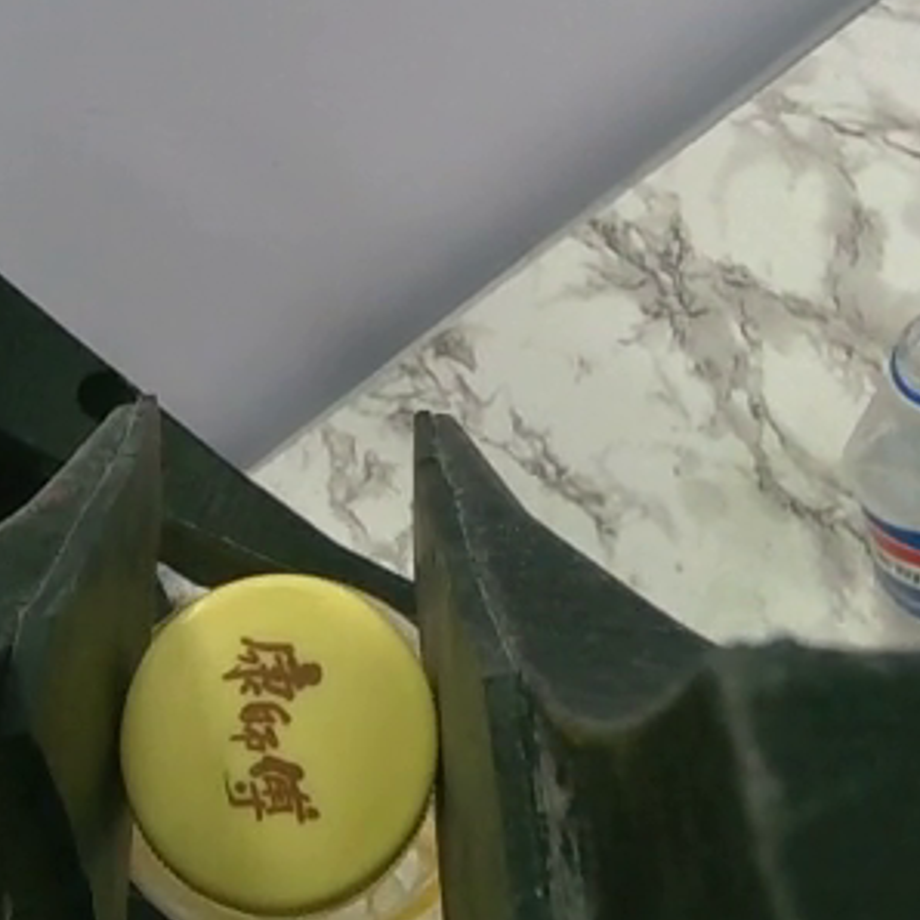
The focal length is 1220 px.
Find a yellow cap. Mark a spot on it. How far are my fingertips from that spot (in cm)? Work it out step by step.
Where the fingertips would meet: at (301, 445), depth ≈ 14.9 cm
Yellow cap: at (282, 708), depth ≈ 10.6 cm
Ahead = object depth − fingertip depth = 10.6 − 14.9 = -4.3 cm
Right of the fingertips ≈ 0.0 cm
Down from the fingertips ≈ 1.8 cm
Distance = √(ahead² + right² + down²) = √((-4.3)² + 0.0² + 1.8²) = 4.7 cm
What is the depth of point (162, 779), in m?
0.10
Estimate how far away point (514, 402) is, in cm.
70.5
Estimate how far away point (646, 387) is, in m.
0.68
